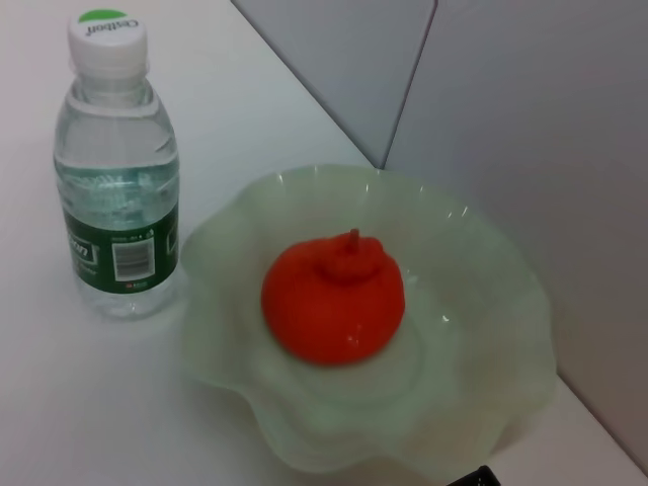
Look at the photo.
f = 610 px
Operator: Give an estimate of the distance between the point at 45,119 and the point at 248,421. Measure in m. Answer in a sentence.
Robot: It comes to 0.292 metres.
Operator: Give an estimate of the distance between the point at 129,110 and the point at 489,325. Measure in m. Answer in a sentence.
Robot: It comes to 0.242 metres.
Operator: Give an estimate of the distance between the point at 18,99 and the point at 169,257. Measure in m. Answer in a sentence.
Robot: It comes to 0.236 metres.
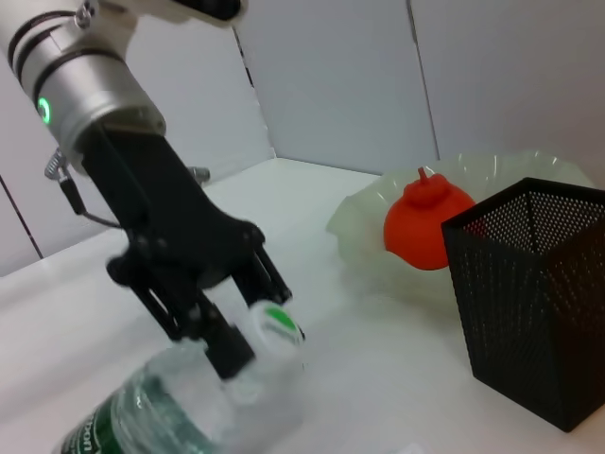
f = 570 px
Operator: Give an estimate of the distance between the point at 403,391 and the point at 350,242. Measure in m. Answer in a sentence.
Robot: It comes to 0.158 metres.
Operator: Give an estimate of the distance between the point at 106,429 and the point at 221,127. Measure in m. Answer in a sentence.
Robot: It comes to 0.682 metres.
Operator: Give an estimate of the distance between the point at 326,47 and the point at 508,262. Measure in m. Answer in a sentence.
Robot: It comes to 0.516 metres.
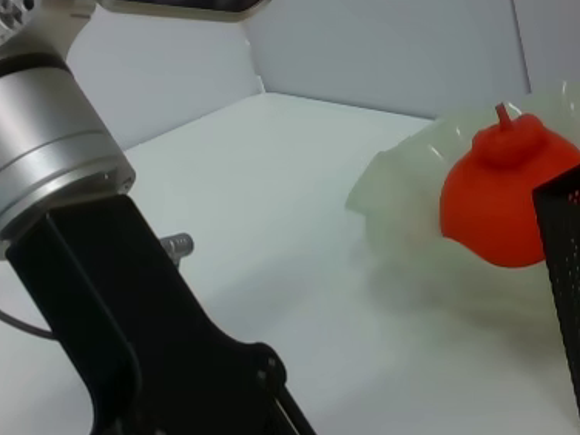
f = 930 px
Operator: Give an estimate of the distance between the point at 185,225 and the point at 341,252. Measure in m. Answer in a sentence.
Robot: It comes to 0.165 metres.
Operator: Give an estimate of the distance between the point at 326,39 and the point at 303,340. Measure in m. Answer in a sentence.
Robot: It comes to 0.412 metres.
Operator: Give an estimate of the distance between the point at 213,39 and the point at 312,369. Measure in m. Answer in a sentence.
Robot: It comes to 0.557 metres.
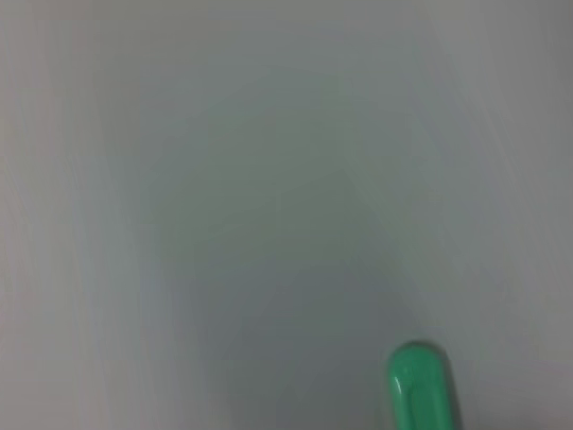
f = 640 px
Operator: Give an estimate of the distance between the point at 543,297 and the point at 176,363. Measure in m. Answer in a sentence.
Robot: It comes to 0.107 metres.
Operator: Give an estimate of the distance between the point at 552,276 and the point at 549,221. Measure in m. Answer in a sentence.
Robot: It comes to 0.016 metres.
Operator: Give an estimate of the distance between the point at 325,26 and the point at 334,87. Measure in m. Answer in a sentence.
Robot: It comes to 0.018 metres.
